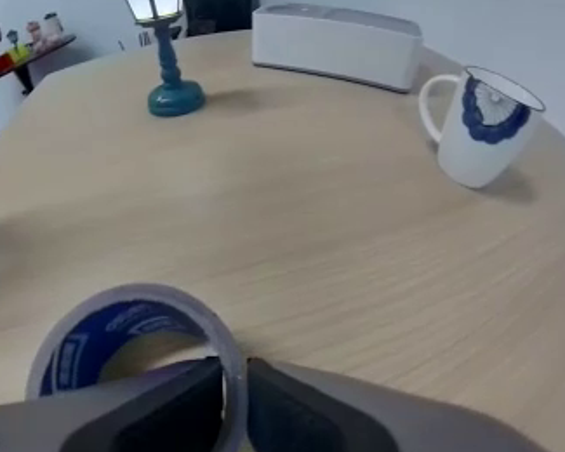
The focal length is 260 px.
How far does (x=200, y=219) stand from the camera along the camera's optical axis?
0.609 feet

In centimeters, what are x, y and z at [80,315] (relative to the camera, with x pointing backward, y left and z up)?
(-10.0, 9.7, -4.4)

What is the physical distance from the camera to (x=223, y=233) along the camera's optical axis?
0.179 m

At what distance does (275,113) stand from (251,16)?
5.636 feet

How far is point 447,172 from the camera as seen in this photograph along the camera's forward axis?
9.44 inches

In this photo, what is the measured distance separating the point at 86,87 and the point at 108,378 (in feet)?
1.649

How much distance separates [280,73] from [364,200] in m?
0.284

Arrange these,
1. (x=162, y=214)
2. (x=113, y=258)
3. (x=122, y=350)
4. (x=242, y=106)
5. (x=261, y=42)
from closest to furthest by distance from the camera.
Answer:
(x=122, y=350)
(x=113, y=258)
(x=162, y=214)
(x=242, y=106)
(x=261, y=42)

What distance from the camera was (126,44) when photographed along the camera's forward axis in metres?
1.441

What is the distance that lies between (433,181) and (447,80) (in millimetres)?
95

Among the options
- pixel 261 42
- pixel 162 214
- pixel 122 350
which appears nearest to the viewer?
pixel 122 350

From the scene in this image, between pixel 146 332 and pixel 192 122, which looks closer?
pixel 146 332

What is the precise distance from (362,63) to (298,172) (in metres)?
0.250

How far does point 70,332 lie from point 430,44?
0.895 metres

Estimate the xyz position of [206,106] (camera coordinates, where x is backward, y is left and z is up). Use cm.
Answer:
(-30.2, 9.2, 15.0)

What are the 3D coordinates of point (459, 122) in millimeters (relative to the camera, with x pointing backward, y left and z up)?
(-204, -154, 87)

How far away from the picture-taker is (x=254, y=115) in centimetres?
28.8

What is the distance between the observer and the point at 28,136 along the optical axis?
0.265 meters

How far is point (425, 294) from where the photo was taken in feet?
0.528

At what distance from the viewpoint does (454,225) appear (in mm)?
202

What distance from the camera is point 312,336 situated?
0.458ft

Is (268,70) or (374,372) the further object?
(268,70)

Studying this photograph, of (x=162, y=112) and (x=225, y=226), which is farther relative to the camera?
(x=162, y=112)
